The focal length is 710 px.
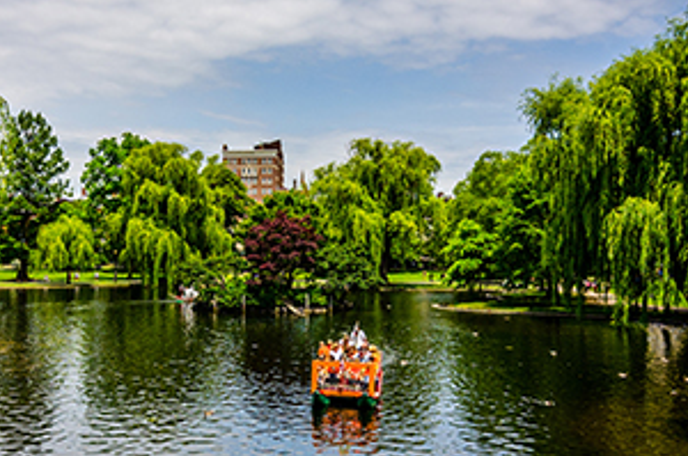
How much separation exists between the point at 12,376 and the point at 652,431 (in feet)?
64.8

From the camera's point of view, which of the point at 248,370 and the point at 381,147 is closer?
the point at 248,370

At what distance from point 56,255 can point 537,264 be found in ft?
147

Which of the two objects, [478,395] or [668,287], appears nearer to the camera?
[478,395]

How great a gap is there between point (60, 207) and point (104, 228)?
8953 mm

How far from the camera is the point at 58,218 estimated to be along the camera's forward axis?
73.4 m

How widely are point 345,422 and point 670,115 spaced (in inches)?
1075

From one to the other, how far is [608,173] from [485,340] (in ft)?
36.8

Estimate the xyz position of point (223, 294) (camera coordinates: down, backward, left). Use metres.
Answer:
(4.41, -47.00, 8.17)

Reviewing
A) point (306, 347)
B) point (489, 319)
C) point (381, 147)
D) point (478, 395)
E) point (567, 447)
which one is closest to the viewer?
point (567, 447)

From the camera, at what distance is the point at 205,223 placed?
61224 mm

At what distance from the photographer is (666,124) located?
3893cm

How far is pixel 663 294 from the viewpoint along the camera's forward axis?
38.3m

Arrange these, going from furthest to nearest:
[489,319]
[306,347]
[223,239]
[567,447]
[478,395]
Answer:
1. [223,239]
2. [489,319]
3. [306,347]
4. [478,395]
5. [567,447]

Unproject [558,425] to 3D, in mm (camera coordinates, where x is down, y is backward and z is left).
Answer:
(5197, -19822, -5548)

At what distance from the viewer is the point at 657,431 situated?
19247 millimetres

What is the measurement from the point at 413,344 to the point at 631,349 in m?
9.33

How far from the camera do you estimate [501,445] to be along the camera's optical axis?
17.9m

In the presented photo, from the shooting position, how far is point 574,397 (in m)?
23.2

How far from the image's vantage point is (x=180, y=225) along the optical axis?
2320 inches

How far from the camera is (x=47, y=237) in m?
68.9

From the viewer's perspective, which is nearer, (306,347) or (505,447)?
(505,447)

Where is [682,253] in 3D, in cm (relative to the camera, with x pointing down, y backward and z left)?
(117, -3674, -1614)
